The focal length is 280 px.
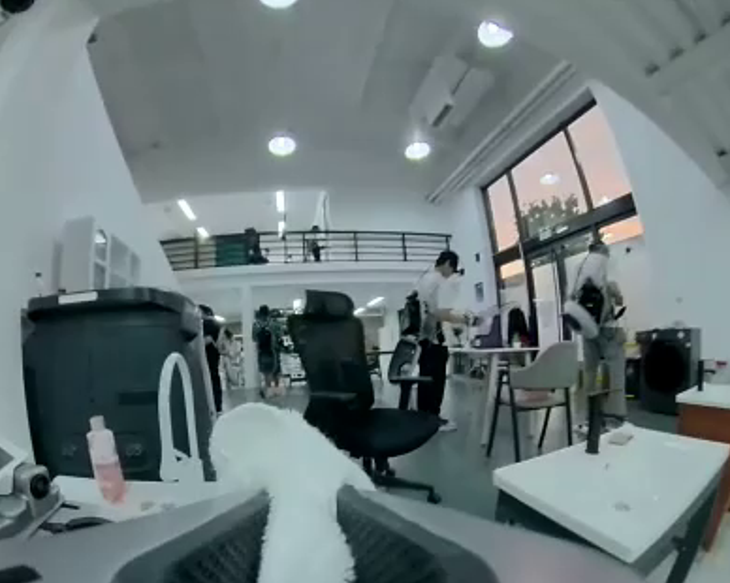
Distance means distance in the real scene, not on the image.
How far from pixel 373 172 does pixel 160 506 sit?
23.854 ft

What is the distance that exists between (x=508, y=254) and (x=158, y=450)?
6.71 m

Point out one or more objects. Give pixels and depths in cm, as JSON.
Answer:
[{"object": "towel", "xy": [286, 557], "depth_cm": 7.1}]

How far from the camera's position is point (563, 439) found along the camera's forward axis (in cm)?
193.2

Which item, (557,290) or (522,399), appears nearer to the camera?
(522,399)

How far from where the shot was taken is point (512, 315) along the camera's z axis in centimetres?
545.5

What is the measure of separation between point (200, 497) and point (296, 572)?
1.862 ft

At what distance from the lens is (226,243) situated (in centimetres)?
585.8

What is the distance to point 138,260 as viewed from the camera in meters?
2.39

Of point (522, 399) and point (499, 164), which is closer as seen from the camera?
point (522, 399)

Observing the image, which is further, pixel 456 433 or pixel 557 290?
pixel 557 290

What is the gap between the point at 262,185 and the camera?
5.99 meters

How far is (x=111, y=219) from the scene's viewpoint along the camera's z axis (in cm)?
206.1

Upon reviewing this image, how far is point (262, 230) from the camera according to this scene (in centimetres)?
640.7

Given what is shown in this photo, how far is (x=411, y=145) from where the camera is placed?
5.95 metres

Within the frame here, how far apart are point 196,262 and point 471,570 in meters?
6.55

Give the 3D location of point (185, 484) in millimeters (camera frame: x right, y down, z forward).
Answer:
(-364, 390, 423)

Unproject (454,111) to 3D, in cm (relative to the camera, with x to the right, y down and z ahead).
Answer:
(183.5, -358.7, 543.3)
